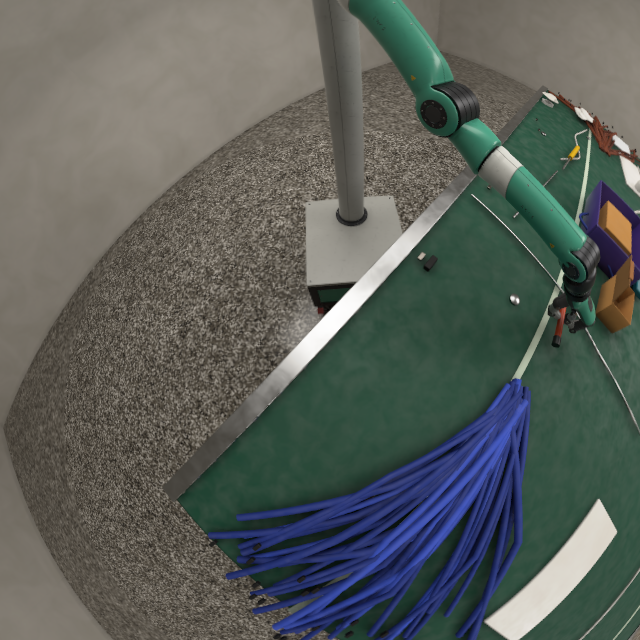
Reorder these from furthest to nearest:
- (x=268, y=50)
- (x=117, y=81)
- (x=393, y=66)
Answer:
(x=393, y=66), (x=268, y=50), (x=117, y=81)

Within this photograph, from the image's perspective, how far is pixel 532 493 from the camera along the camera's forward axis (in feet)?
1.426

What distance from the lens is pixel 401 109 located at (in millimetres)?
2093

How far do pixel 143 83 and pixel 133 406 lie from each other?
2286 mm

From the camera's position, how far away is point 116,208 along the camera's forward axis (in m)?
1.756

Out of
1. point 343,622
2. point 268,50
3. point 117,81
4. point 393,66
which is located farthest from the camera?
point 393,66

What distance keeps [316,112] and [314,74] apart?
640mm

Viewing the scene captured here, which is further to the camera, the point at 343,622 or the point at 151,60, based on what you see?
the point at 151,60

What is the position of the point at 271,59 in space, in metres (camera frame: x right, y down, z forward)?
(-0.454, -2.438, 1.743)

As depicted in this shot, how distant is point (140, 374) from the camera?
1469 millimetres

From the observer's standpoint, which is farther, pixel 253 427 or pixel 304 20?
pixel 304 20

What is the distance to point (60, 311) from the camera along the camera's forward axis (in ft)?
5.840

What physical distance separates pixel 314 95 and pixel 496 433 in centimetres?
333.4

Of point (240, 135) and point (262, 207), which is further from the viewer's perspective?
point (240, 135)

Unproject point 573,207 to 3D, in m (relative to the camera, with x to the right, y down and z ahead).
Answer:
(0.979, -0.435, 0.684)

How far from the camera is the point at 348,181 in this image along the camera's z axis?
101.6 cm

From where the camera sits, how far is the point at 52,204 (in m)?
1.241

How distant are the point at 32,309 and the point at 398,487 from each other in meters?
2.920

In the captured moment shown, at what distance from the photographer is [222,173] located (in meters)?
1.996

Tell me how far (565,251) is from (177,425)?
173.4 centimetres

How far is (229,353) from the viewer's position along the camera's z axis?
144.4 cm

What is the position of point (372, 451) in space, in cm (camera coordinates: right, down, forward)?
(11.2, 28.0, 53.7)

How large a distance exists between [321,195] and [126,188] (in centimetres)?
163.2
